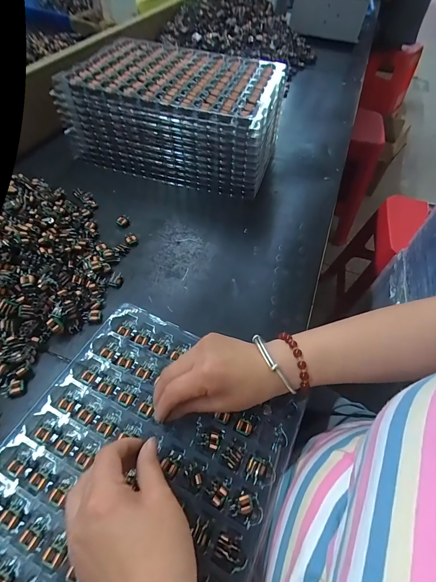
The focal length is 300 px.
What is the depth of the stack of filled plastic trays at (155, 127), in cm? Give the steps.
Endpoints: (51, 95), (276, 133)
True span ≈ 42.3 cm
Apparent span = √((276 − 51)² + (133 − 95)²) = 228 px
Depth = focal length × true span / apparent span = 300 × 42.3 / 228 = 55.7 cm
